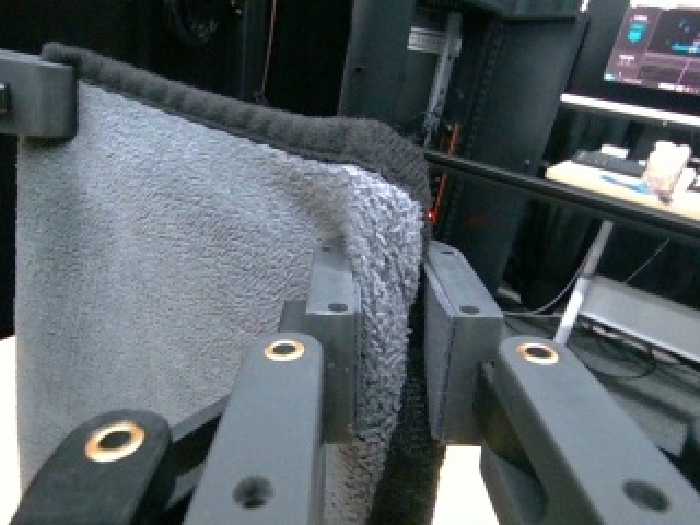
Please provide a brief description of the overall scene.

A grey cloth with a dark edge is held up in front of the camera, with dark gripper jaws in the foreground on either side of its right-hand edge. Another dark gripper part is at the cloth's upper left corner. Behind it are dark equipment, cables, and a desk with assorted items near a lit screen.

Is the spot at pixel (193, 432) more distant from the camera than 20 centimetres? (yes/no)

No.

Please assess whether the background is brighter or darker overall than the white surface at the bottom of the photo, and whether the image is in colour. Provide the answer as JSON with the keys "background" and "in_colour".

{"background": "darker", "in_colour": true}

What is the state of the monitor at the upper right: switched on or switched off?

Switched on

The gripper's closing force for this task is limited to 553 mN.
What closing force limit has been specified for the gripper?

The specified closing force limit is 553 mN.

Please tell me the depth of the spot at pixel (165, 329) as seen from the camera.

14.1 centimetres.

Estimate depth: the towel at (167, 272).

13.9 centimetres.

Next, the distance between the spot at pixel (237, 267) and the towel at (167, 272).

3.0 centimetres.

